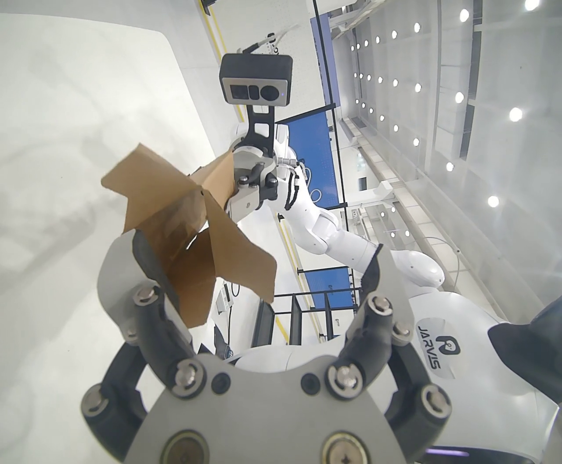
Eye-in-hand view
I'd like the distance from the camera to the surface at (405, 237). approx. 5.45 m
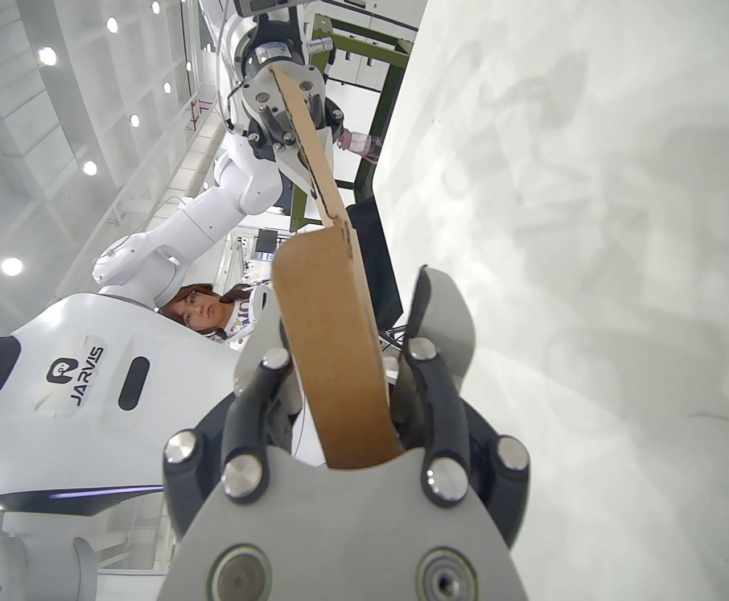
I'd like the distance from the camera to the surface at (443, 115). approx. 0.38 m
